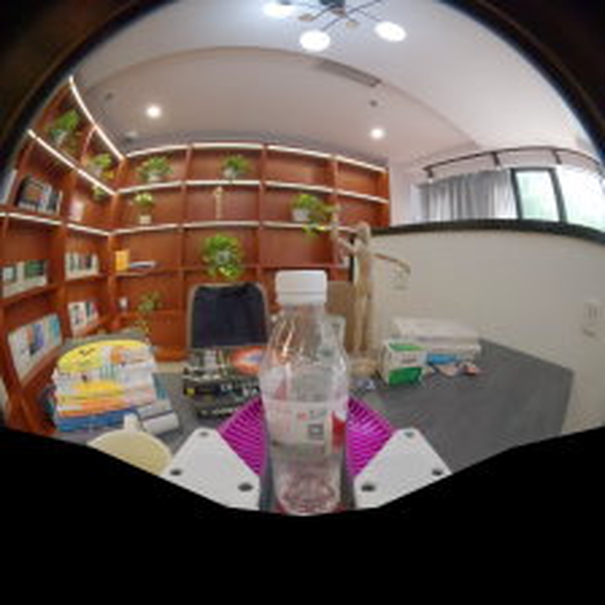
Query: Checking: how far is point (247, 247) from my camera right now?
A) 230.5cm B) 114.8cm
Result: A
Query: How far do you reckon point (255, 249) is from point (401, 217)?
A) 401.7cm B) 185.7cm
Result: B
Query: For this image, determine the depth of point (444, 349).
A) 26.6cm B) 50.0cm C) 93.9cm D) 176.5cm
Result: B
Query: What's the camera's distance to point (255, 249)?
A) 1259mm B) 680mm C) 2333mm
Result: C
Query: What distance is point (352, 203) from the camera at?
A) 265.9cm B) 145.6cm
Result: A
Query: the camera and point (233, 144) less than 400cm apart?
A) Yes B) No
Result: A
